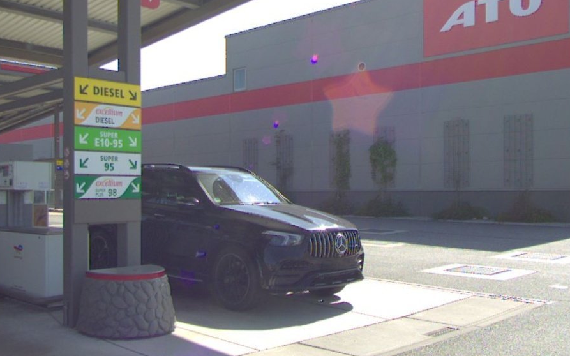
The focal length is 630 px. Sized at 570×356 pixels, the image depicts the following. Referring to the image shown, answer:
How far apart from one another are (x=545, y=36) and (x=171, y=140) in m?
21.2

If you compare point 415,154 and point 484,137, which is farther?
point 415,154

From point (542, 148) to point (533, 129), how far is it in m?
0.72

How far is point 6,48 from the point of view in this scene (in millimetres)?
15312

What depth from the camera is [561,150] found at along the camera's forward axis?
2280 centimetres

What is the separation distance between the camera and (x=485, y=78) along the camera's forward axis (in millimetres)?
24618

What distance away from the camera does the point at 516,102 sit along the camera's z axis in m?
23.9

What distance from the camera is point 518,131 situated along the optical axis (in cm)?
2373

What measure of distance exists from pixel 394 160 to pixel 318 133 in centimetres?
436

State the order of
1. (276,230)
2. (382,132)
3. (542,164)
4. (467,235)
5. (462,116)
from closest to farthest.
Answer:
1. (276,230)
2. (467,235)
3. (542,164)
4. (462,116)
5. (382,132)

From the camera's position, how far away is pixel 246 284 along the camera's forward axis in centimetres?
755

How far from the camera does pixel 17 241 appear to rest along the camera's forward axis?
7731mm

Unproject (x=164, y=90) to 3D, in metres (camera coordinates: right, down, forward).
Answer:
(-7.26, -5.07, 37.59)

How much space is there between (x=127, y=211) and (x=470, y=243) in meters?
11.3

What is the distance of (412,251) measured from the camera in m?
14.4

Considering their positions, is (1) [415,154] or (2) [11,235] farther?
(1) [415,154]

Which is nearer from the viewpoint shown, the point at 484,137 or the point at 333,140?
the point at 484,137

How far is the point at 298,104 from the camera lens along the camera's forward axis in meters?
30.6

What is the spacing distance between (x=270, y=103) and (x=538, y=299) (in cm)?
2405

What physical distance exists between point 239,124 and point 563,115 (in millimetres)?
15980

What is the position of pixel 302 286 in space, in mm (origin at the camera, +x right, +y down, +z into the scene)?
(196, 1214, 7384)

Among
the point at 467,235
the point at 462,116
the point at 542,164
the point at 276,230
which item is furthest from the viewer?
the point at 462,116

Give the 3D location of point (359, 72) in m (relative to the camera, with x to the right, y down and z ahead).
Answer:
(3.19, -4.45, 28.36)
